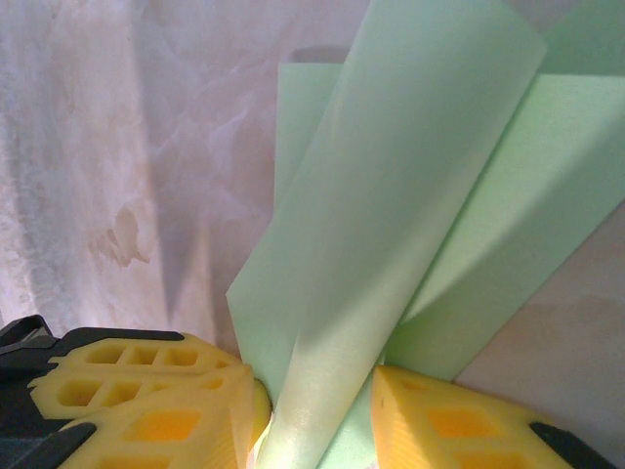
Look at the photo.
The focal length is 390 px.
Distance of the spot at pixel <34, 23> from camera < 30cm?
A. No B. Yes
B. Yes
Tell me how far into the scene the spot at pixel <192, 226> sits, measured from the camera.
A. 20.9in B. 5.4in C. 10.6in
B. 5.4in
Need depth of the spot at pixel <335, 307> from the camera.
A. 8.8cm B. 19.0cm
A. 8.8cm
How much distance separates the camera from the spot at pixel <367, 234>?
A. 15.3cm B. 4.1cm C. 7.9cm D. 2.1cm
C. 7.9cm
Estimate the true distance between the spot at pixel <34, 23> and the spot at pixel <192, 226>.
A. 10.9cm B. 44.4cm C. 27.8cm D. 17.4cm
D. 17.4cm
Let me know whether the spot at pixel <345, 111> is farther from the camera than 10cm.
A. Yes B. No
B. No
